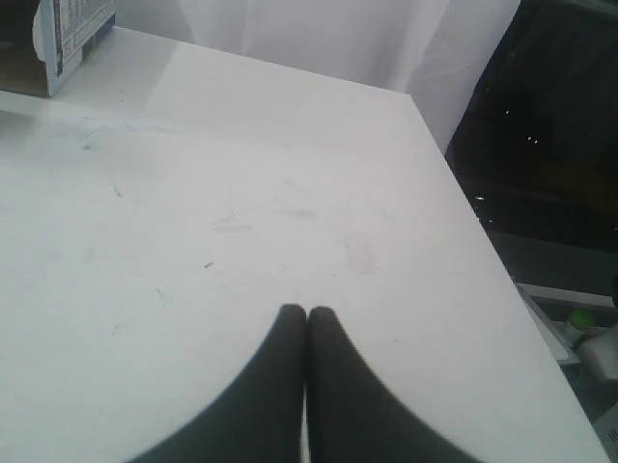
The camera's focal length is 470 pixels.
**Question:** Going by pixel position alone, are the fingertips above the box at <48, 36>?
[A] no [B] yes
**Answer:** [A] no

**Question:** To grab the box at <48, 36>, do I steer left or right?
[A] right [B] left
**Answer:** [B] left

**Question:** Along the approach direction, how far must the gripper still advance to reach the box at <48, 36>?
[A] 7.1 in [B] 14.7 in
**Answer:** [B] 14.7 in

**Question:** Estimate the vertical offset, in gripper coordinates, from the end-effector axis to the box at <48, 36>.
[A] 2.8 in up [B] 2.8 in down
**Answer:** [A] 2.8 in up

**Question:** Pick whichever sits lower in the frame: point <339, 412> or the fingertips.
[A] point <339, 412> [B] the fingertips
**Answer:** [A] point <339, 412>

